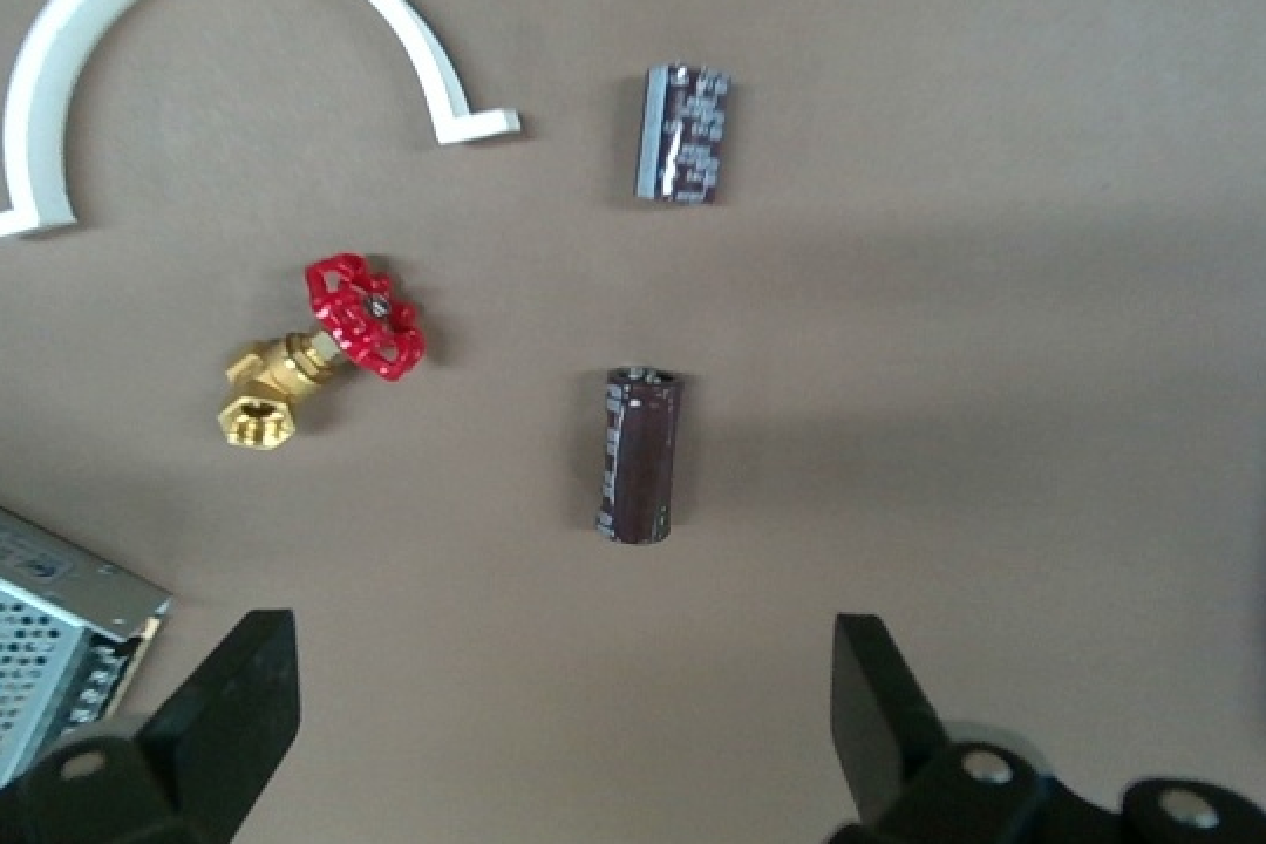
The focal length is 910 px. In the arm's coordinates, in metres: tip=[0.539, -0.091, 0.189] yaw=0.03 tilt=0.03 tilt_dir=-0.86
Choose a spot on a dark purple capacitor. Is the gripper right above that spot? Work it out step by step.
Dark purple capacitor: pixel (643, 397)
Spot straight below the gripper: (587, 420)
Error right in the picture ≈ 0.021 m
Error up in the picture ≈ 0.015 m
Picture right, in the arm's axes = (cos(yaw), sin(yaw)) = (cos(0.03), sin(0.03)) = (1.000, 0.030)
Picture up, in the arm's axes = (-sin(yaw), cos(yaw)) = (-0.030, 1.000)
Move = error right · picture right + error up · picture up = 0.021 · (1.000, 0.030) + 0.015 · (-0.030, 1.000) = (0.021, 0.016) m
New position = tip + move = (0.539, -0.091) + (0.021, 0.016) = (0.560, -0.075) m
Length of the move = √(0.021² + 0.016²) = 0.026 m
Lined up (within 0.02 m)? 0.026 ≥ 0.02, so no
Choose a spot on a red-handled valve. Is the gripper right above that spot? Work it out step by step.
Red-handled valve: pixel (371, 327)
Spot straight below the gripper: (587, 420)
Error right in the picture ≈ -0.072 m
Error up in the picture ≈ 0.045 m
Picture right, in the arm's axes = (cos(yaw), sin(yaw)) = (cos(0.03), sin(0.03)) = (1.000, 0.030)
Picture up, in the arm's axes = (-sin(yaw), cos(yaw)) = (-0.030, 1.000)
Move = error right · picture right + error up · picture up = -0.072 · (1.000, 0.030) + 0.045 · (-0.030, 1.000) = (-0.073, 0.043) m
New position = tip + move = (0.539, -0.091) + (-0.073, 0.043) = (0.466, -0.048) m
Length of the move = √((-0.073)² + 0.043²) = 0.085 m
Lined up (within 0.02 m)? 0.085 ≥ 0.02, so no
